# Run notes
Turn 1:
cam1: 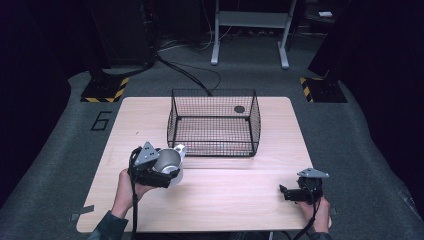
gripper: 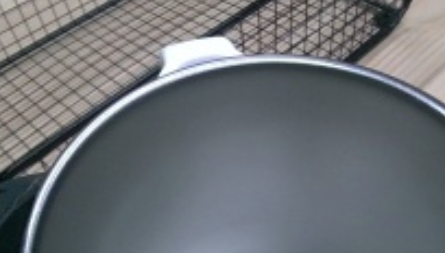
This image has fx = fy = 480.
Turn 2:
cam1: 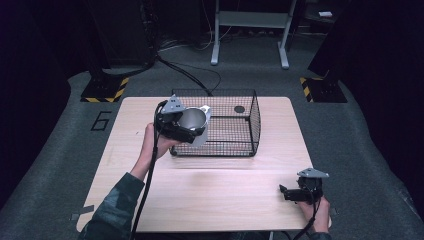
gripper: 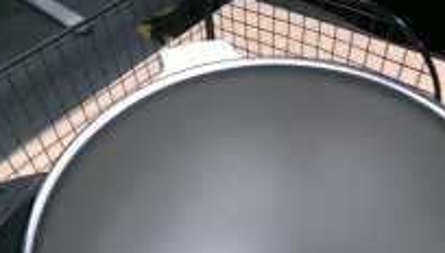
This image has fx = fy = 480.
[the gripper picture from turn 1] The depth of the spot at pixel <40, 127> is 34.1 centimetres.
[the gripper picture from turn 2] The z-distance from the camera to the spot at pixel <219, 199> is 10.5 centimetres.
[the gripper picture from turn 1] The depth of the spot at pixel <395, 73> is 35.5 centimetres.
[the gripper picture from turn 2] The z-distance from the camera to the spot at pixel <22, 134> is 138.7 centimetres.
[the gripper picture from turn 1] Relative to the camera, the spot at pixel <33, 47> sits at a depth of 40.3 centimetres.
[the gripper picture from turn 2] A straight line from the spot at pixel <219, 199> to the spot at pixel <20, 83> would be 163.0 centimetres long.
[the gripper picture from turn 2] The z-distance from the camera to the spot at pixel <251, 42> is 59.6 centimetres.
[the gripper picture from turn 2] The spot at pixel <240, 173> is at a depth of 10.5 centimetres.
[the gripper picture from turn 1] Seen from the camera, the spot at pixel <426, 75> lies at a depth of 35.0 centimetres.
